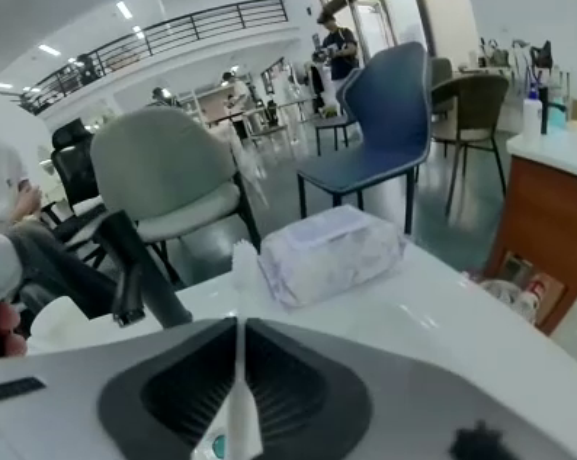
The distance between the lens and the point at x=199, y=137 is 0.484 m.
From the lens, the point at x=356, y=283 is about 0.268 m away.
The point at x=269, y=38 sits 4.389 m from the camera.
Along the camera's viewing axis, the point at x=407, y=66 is 0.613 m out.
